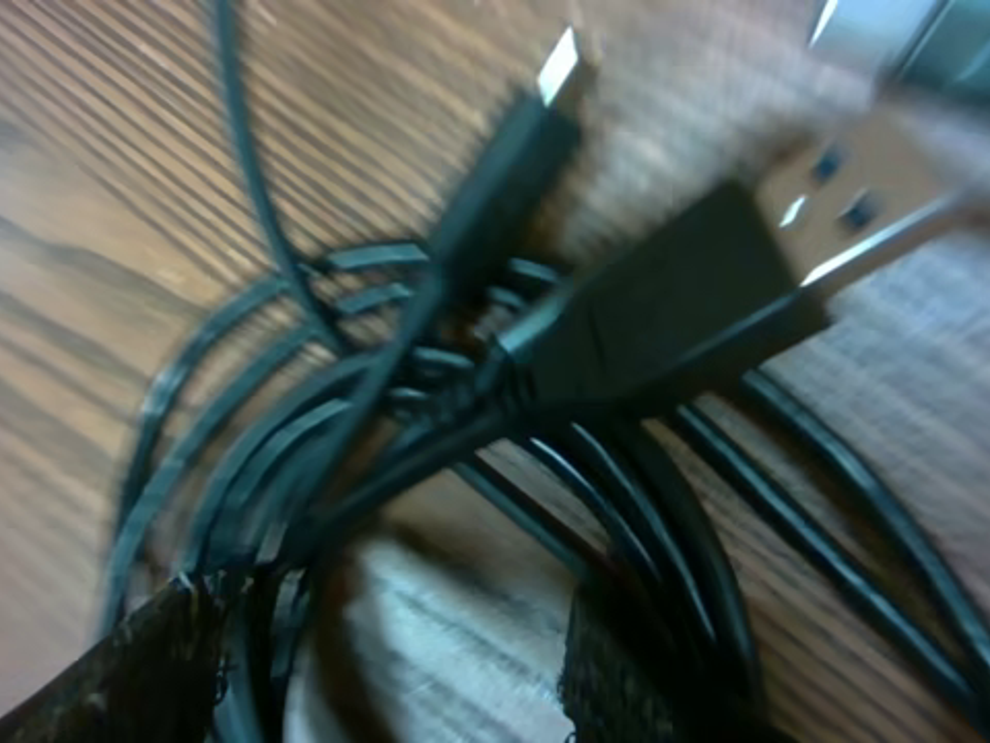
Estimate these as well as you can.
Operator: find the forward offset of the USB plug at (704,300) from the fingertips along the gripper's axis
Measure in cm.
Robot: 0.7 cm
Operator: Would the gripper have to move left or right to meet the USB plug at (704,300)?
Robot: right
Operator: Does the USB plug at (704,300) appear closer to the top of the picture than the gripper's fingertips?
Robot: yes
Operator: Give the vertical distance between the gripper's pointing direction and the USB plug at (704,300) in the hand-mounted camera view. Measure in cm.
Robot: up: 4.4 cm
